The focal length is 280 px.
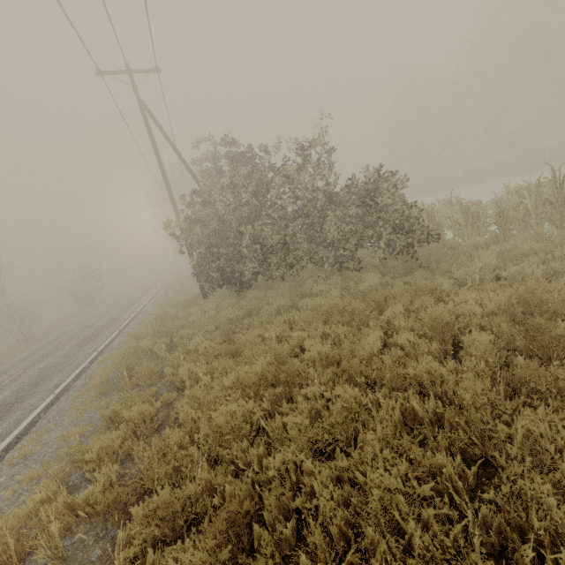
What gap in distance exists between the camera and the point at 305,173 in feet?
32.0

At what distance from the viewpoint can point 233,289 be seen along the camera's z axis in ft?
41.9

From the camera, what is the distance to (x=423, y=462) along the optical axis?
2711 millimetres

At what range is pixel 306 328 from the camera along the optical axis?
679cm

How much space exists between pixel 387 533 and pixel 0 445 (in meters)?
8.22

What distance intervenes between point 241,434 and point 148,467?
4.08 ft

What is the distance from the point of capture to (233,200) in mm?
11016

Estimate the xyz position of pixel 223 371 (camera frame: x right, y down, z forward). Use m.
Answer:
(-1.25, 1.90, 6.04)

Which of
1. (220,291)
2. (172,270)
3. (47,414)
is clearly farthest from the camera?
(172,270)

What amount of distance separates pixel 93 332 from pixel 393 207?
17.5 meters

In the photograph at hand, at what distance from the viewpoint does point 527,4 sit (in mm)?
23344

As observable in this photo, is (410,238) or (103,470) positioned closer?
(103,470)

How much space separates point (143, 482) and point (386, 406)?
3308 mm

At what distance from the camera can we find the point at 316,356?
203 inches

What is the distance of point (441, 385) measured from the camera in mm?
3699

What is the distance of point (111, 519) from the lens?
3.50m

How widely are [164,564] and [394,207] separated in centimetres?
936

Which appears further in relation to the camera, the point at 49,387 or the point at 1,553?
the point at 49,387

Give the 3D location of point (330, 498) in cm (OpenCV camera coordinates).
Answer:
(47, 210, 275)

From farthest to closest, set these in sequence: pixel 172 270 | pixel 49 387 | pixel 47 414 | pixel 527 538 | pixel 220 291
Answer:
pixel 172 270 > pixel 220 291 > pixel 49 387 > pixel 47 414 > pixel 527 538

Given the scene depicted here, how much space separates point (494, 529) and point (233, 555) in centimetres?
222

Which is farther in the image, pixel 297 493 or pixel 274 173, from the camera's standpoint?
pixel 274 173
